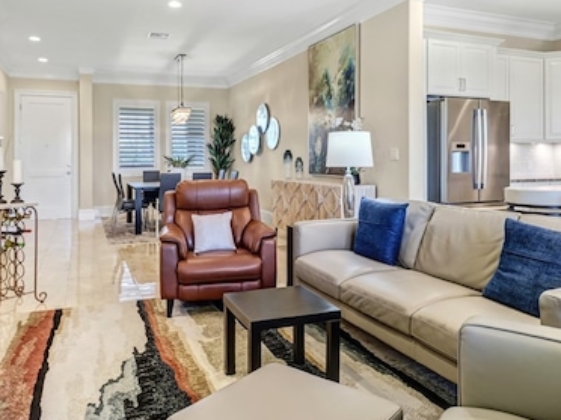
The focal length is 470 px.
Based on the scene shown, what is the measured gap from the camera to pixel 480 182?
16.1 ft

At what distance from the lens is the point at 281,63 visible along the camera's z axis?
7264 mm

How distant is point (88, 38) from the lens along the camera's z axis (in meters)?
6.45

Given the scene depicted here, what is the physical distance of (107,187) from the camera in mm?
9377

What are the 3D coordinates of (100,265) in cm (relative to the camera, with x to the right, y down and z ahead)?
(-193, 59, 503)

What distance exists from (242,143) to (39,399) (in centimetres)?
727

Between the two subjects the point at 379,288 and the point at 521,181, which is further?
the point at 521,181

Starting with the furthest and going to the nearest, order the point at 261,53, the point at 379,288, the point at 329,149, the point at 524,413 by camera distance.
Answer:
the point at 261,53, the point at 329,149, the point at 379,288, the point at 524,413

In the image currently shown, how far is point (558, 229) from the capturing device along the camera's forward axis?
2401 mm

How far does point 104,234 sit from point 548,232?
620cm

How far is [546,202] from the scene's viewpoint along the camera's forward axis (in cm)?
420

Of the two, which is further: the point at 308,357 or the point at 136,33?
the point at 136,33

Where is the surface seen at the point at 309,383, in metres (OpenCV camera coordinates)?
(0.10, 0.57, 1.61)

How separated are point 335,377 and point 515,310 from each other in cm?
91

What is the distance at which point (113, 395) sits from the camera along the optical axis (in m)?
2.32

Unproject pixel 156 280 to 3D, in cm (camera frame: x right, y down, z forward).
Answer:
(-117, 65, 443)

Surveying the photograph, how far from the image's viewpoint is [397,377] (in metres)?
2.53

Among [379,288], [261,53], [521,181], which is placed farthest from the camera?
[261,53]

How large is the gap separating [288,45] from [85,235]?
412cm

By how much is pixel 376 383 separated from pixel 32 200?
8.23m

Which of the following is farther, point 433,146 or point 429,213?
point 433,146

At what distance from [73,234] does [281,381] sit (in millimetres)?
6339

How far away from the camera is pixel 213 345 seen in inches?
115
